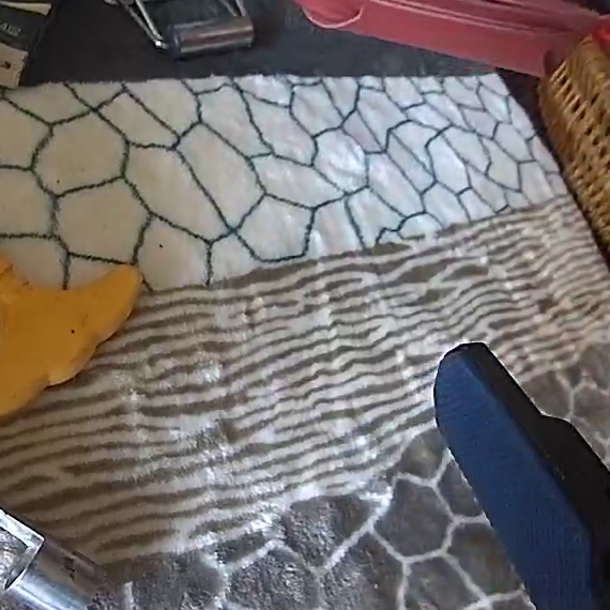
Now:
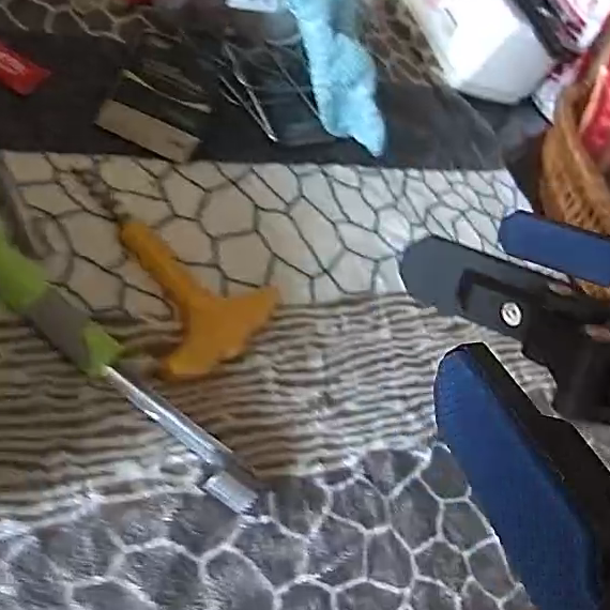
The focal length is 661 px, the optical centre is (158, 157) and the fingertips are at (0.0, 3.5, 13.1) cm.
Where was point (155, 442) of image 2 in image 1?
out of view
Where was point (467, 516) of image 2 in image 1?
[443, 578]
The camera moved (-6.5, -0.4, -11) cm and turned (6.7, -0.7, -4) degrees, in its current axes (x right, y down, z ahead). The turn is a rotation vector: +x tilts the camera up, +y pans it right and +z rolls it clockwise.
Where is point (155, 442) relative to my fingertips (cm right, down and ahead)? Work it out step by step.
Match in image 1: out of view, so can't triangulate
Estimated depth ≈ 25.5 cm
Right of the camera ≈ -0.1 cm
Down from the camera ≈ 11.7 cm
Offset = (right, down, depth) − fingertips = (-0.1, 11.7, 25.5) − (0.0, 3.5, 13.1) = (-0.1, 8.2, 12.4) cm
Between the fingers? no
